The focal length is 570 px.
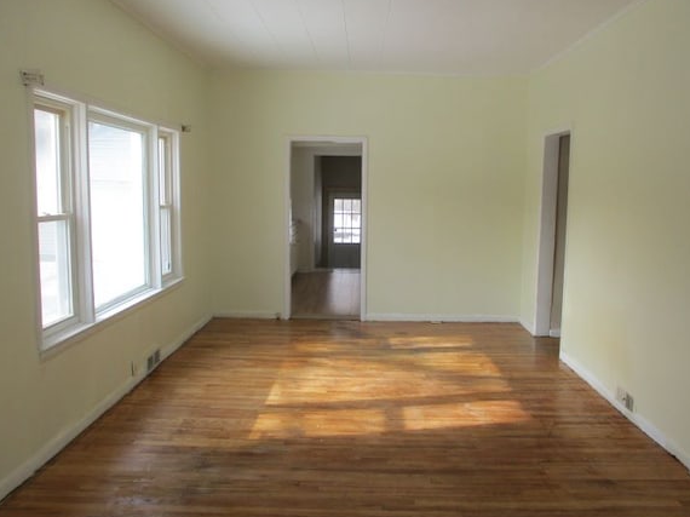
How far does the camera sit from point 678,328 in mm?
3123

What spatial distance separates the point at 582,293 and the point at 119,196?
3.70m

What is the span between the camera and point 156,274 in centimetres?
481

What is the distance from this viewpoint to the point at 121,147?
14.1 feet

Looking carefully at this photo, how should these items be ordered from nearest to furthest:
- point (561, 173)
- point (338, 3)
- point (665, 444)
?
point (665, 444) → point (338, 3) → point (561, 173)

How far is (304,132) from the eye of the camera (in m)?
6.18

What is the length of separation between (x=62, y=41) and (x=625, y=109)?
3501 millimetres

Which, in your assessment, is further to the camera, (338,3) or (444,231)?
(444,231)

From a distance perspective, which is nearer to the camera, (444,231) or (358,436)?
(358,436)

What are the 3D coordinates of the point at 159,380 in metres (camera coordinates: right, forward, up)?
(-1.42, 4.35, -0.93)

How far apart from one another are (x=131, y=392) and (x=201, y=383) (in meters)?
0.50

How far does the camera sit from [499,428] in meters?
3.53

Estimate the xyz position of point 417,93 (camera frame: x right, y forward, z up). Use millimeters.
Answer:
(779, 6128, 1777)

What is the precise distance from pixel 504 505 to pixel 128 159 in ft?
11.8

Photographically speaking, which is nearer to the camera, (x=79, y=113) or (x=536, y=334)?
(x=79, y=113)

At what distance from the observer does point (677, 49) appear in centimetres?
317

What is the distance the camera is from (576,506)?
265 cm

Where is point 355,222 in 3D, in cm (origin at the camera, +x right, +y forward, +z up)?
(25, 1370, 88)

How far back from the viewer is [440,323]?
628 centimetres

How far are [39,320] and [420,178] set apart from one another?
4238 mm

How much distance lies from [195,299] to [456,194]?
3013 millimetres

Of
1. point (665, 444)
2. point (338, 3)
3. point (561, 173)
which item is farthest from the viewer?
point (561, 173)

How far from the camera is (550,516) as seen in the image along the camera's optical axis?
8.45 ft
